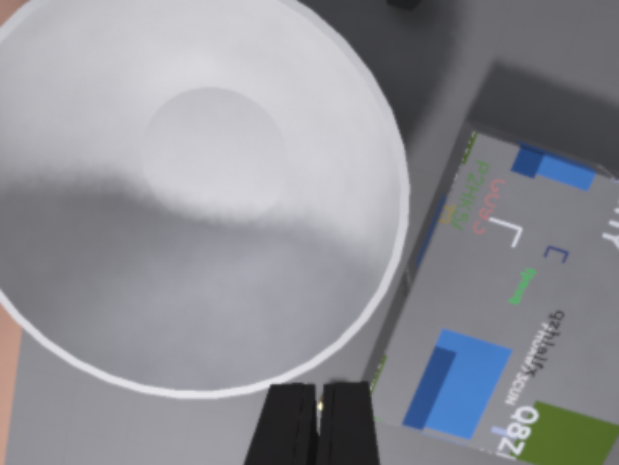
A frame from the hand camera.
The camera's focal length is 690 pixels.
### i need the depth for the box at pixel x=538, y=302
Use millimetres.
283 millimetres

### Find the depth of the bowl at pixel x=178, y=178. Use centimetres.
29.6 centimetres

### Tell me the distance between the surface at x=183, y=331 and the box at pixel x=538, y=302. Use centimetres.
14.8 centimetres

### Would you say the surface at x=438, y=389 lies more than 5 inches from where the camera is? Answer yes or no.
yes

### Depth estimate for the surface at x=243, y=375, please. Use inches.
10.5 inches

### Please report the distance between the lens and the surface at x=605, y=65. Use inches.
10.8 inches

